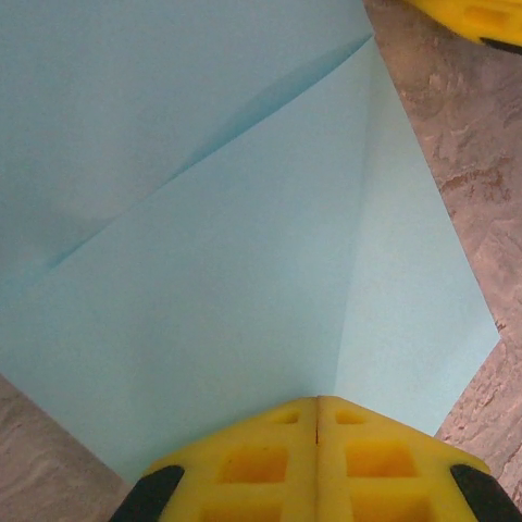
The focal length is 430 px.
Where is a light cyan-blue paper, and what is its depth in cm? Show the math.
Location: (296, 266)
Edge pixels: (99, 457), (439, 194)
Apparent size = √((439 - 99)² + (457 - 194)²) = 430 px
True size ≈ 9.9 cm
Distance from the camera = focal length · true size / apparent size = 430 · 9.9 / 430 = 9.9 cm
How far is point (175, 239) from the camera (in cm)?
7.6
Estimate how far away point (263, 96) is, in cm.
8.5
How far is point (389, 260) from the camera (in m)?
0.108
